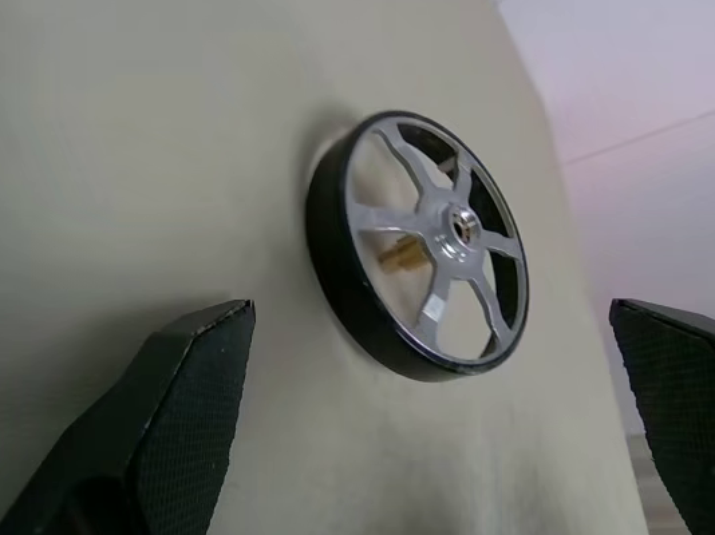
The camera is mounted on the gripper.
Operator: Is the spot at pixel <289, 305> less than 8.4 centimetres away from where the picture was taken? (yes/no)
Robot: No.
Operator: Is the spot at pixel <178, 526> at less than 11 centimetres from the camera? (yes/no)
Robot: Yes.
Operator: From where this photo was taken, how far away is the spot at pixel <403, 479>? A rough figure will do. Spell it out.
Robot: Thirteen centimetres.
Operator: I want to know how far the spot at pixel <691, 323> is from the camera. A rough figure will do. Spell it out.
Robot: Eight centimetres.
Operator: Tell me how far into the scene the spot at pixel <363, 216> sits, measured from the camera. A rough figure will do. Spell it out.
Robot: Thirteen centimetres.
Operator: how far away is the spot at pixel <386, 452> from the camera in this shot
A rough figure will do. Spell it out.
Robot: Thirteen centimetres.
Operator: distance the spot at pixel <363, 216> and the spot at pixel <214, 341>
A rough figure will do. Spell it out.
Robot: Six centimetres.
